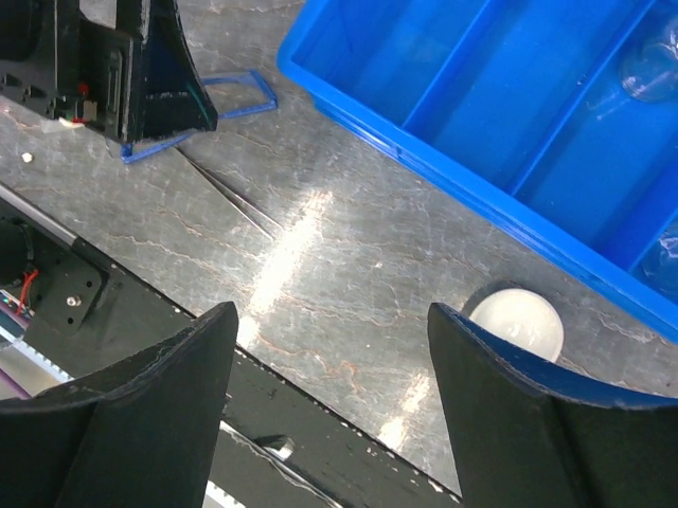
Measured from the fingertips, the blue tray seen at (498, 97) is 25.0 centimeters away.
Measured from the fingertips, the white domed dish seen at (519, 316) is 20.4 centimeters away.
